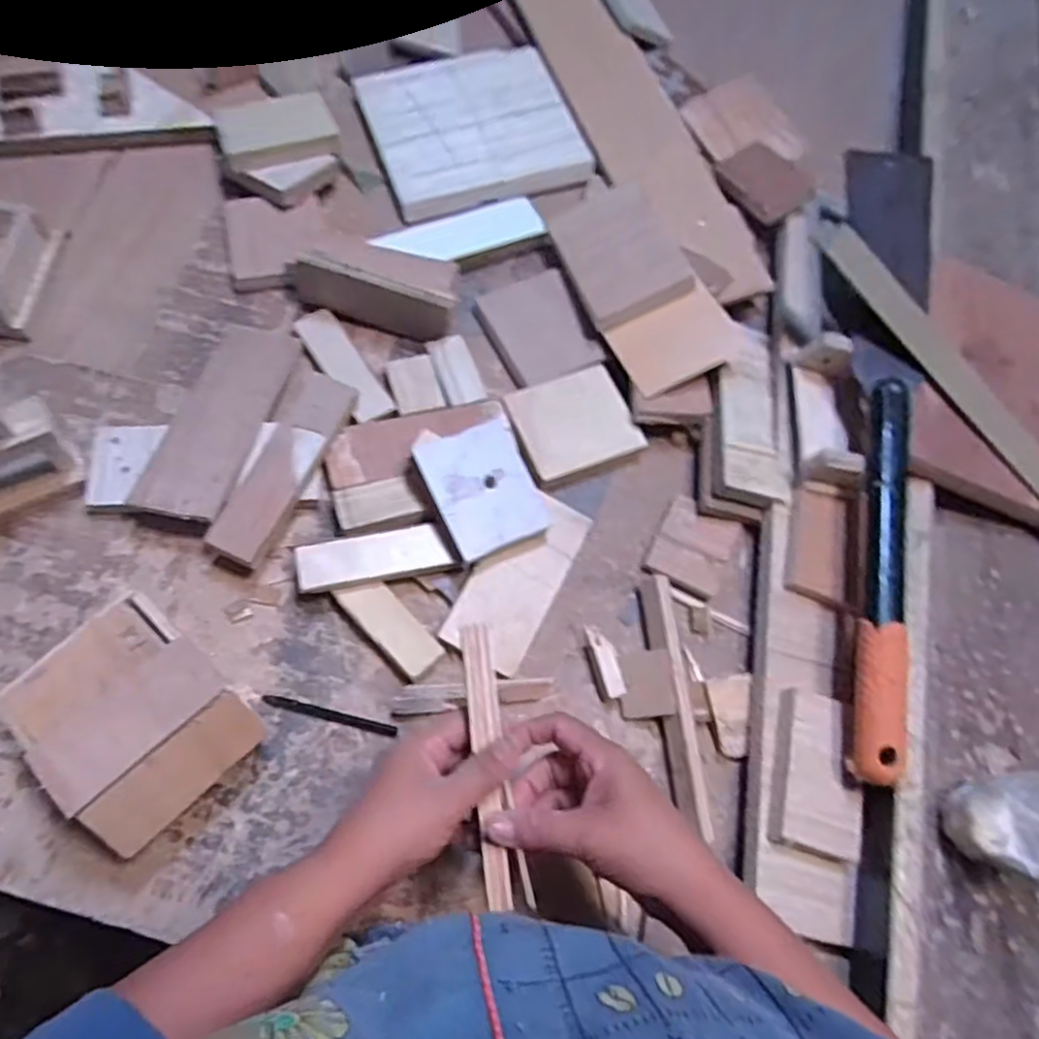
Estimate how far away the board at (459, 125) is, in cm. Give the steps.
Opposite edges: (375, 151), (567, 105)
True size across the view: about 20.6 cm
Size in the image = sqrt((567 - 375)^2 + (151 - 105)^2) = 197 px
Focal length: about 700 px
Depth = focal length * true size / size in the image = 700 * 20.6 / 197 = 73.2 cm
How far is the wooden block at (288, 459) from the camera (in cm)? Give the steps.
Opposite edges: (332, 379), (227, 566)
True size across the view: about 17.8 cm
Size in the image = sqrt((332 - 227)^2 + (566 - 379)^2) = 214 px
Depth = focal length * true size / size in the image = 700 * 17.8 / 214 = 58.2 cm
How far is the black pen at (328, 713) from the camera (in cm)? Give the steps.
Opposite edges: (261, 697), (397, 733)
True size across the view: about 10.7 cm
Size in the image = sqrt((397 - 261)^2 + (733 - 697)^2) = 141 px
Depth = focal length * true size / size in the image = 700 * 10.7 / 141 = 53.1 cm
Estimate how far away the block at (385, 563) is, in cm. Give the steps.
Opposite edges: (294, 571), (446, 545)
True size across the view: about 12.2 cm
Size in the image = sqrt((446 - 294)^2 + (571 - 545)^2) = 154 px
Depth = focal length * true size / size in the image = 700 * 12.2 / 154 = 55.5 cm
